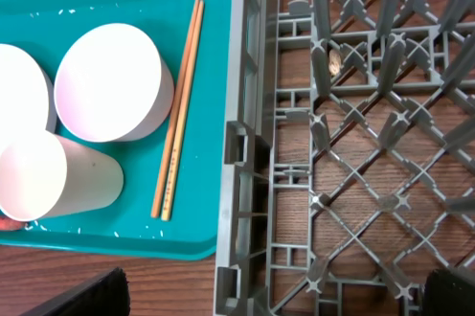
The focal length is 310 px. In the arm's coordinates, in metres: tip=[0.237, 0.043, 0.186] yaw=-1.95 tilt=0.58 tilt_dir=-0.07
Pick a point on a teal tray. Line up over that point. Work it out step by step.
Teal tray: pixel (115, 238)
Spot straight below the gripper: (316, 235)
Error right in the image ≈ -0.210 m
Error up in the image ≈ -0.010 m
Image right, in the arm's axes = (cos(yaw), sin(yaw)) = (cos(-1.95), sin(-1.95)) = (-0.370, -0.929)
Image up, in the arm's axes = (-sin(yaw), cos(yaw)) = (0.929, -0.370)
Move = error right * image right + error up * image up = -0.210 * (-0.370, -0.929) + (-0.010) * (0.929, -0.370) = (0.068, 0.199) m
Goal = tip + move = (0.237, 0.043) + (0.068, 0.199) = (0.305, 0.242) m
Length of the move = sqrt(0.068^2 + 0.199^2) = 0.210 m
Lined up to begin with (within 0.02 m)? 0.210 >= 0.02, so no
